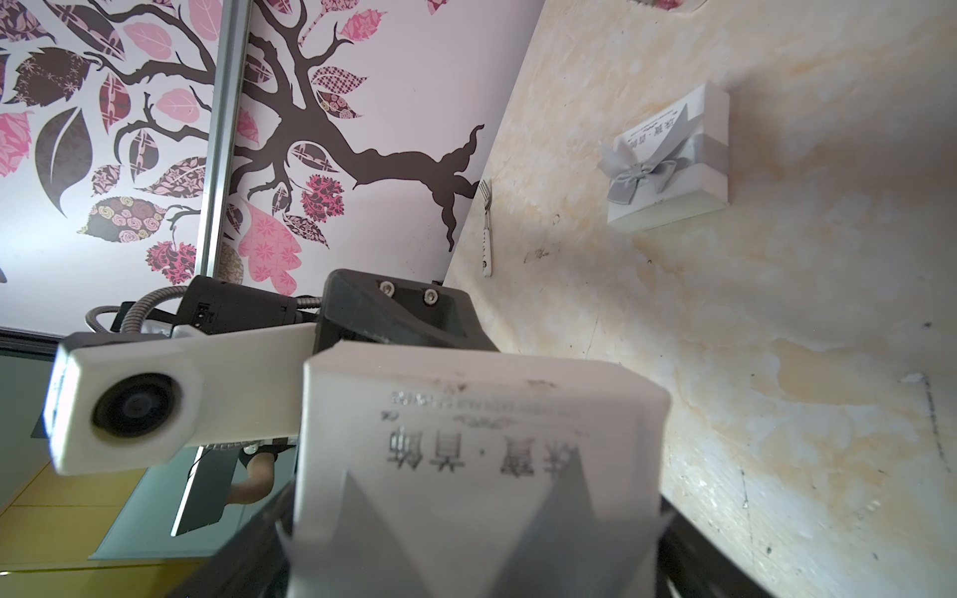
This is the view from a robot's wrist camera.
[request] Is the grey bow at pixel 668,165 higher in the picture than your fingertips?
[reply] Yes.
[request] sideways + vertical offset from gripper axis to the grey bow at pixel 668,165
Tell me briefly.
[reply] About 13.1cm to the right and 5.7cm up.
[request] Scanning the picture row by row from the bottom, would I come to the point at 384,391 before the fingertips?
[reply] No.
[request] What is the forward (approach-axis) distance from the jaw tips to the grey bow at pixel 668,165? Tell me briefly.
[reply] Approximately 16.8cm.
